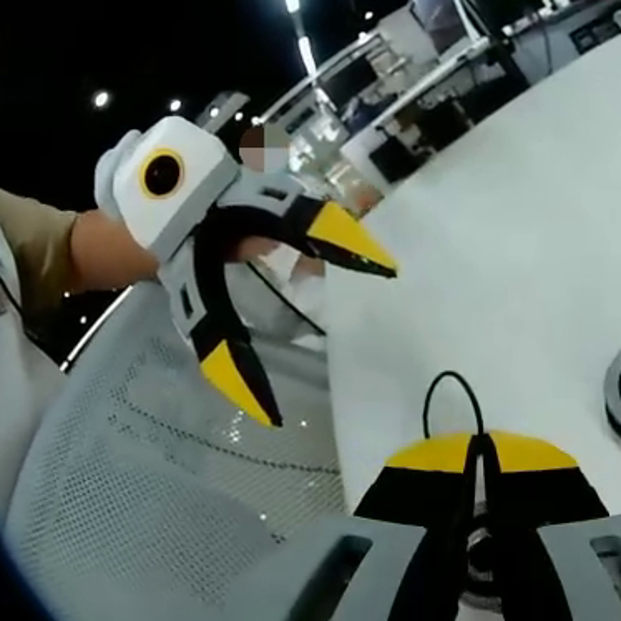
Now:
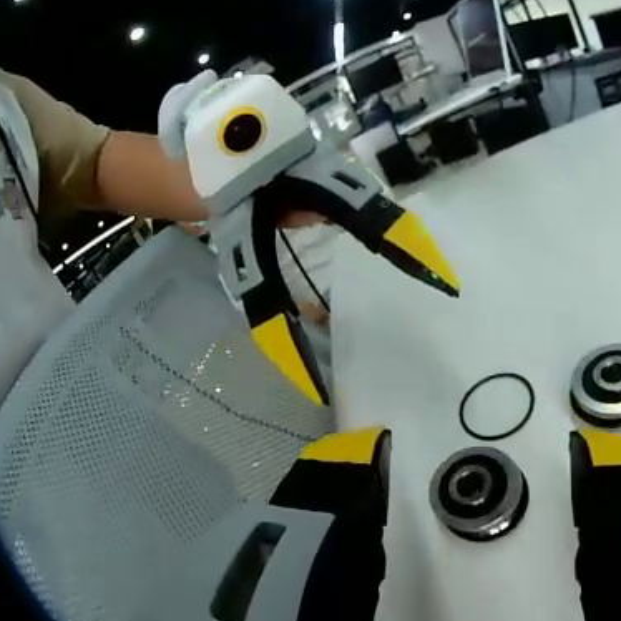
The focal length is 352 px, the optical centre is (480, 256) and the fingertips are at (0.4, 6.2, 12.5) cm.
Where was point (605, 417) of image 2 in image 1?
out of view
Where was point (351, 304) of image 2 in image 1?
[342, 322]
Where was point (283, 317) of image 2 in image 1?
[225, 345]
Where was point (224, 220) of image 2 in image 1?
[171, 265]
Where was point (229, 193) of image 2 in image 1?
[169, 237]
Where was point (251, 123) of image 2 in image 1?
[168, 164]
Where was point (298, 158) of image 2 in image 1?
[226, 186]
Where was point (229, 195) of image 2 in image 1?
[169, 239]
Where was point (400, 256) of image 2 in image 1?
[331, 250]
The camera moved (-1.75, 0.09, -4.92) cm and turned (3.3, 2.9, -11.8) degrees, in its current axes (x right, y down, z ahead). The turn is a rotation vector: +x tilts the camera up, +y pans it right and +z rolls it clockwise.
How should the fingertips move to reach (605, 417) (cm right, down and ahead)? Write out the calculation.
Same point in image 1: out of view, so can't triangulate
Depth ~ 13.7 cm
Right of the camera ~ 5.5 cm
Down from the camera ~ 7.1 cm
Offset = (right, down, depth) - fingertips = (5.5, 7.1, 13.7) - (0.4, 6.2, 12.5) = (5.1, 0.9, 1.2) cm
If I closed now, would that point be between the fingertips? no
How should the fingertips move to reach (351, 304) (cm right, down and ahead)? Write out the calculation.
Same point in image 1: (342, 322)
Lens distortion: small
Corrected for the turn = (342, 322) rotated by (-3.3, -2.9, 11.8) degrees = (306, 312)
Parallax in x = 306 - 351 = -45 px
Pixels from centre = 306 - 480 = -174 px
Depth = (focal length * move right - pixels from centre * move ahead) / parallax = (352 * (-1.75) - (-174) * (-4.92)) / (-45) = (-616 - 856.08) / (-45) = -1472.08 / (-45) = 32.7 cm
Right of the camera ~ -12.7 cm
Down from the camera ~ 4.7 cm
Offset = (right, down, depth) - fingertips = (-12.7, 4.7, 32.7) - (0.4, 6.2, 12.5) = (-13.1, -1.5, 20.2) cm
If I closed now, would that point be between the fingertips? no
